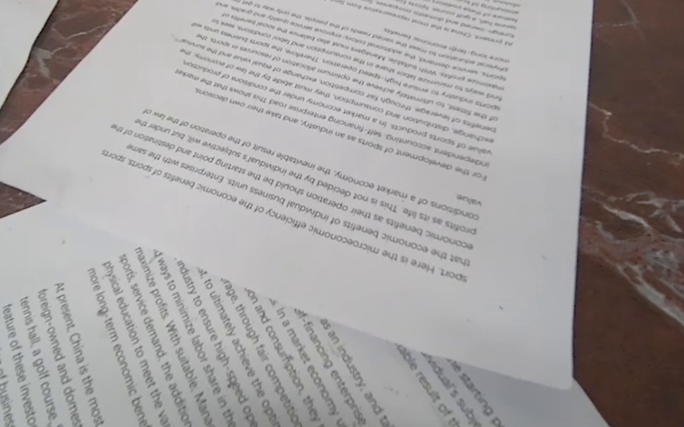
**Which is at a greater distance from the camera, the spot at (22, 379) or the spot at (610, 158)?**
the spot at (610, 158)

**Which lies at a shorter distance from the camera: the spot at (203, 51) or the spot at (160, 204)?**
the spot at (160, 204)

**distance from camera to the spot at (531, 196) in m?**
0.223 metres

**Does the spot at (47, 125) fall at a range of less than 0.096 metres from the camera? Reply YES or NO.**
NO

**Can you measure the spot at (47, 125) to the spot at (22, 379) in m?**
0.099 metres

